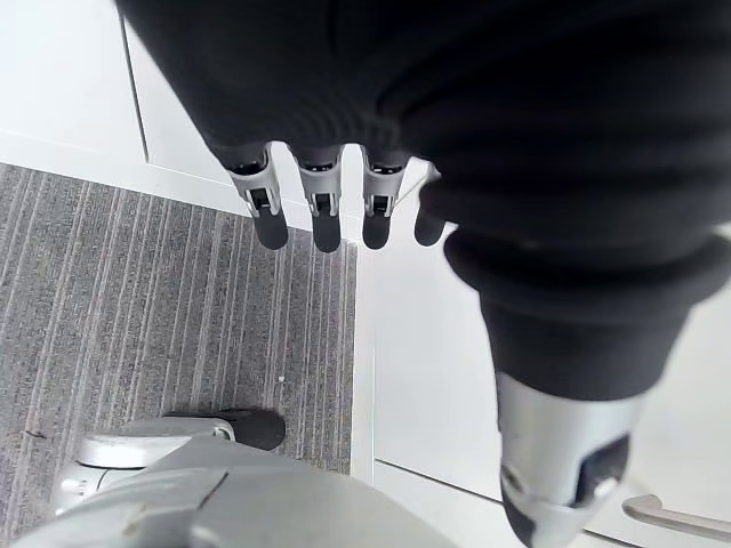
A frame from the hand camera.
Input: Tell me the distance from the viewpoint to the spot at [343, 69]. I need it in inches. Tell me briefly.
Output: Its depth is about 2.3 in.
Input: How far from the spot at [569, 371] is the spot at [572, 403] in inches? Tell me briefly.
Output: Estimated: 0.3 in.
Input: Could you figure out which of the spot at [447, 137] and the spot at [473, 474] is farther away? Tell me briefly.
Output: Farther: the spot at [473, 474]
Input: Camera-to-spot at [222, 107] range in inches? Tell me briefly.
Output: The camera is 2.9 in from the spot at [222, 107].
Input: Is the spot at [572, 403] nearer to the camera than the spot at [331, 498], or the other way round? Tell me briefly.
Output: Closer: the spot at [572, 403]
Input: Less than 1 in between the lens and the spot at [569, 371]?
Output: No.
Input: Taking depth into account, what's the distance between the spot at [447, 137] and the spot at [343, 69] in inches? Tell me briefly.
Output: Straight line: 0.8 in.
